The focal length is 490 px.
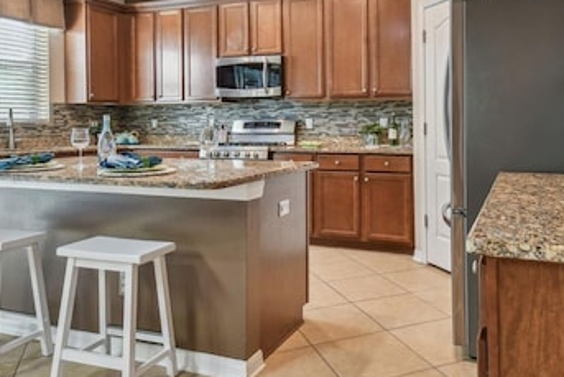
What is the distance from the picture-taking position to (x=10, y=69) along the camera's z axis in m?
4.90

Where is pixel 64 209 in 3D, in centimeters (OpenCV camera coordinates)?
(-109, 9, 268)

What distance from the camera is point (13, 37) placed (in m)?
4.86

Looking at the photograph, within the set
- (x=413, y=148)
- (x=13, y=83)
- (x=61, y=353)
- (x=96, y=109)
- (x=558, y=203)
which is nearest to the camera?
(x=558, y=203)

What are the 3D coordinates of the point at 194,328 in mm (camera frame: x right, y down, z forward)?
(-385, 624, 2412)

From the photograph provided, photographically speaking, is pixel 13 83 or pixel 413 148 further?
pixel 13 83

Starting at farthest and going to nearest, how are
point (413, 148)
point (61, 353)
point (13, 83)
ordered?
point (13, 83) → point (413, 148) → point (61, 353)

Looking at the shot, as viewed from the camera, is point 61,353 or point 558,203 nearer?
point 558,203

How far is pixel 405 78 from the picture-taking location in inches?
169

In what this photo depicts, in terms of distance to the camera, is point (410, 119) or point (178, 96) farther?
point (178, 96)

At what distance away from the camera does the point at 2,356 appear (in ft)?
8.78

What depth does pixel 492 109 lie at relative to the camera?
210 centimetres

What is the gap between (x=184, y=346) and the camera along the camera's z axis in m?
2.44

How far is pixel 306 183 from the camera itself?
113 inches

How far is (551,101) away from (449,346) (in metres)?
1.30

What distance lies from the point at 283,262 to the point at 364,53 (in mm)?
2540

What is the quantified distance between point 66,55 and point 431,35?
3810 millimetres

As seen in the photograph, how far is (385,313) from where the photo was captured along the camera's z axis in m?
2.99

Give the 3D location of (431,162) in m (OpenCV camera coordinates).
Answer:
(1.18, -0.21, 3.78)

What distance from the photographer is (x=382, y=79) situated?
440 cm

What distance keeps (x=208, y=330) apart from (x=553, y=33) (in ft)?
6.66

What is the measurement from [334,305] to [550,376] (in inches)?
89.5

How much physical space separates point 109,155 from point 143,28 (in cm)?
348
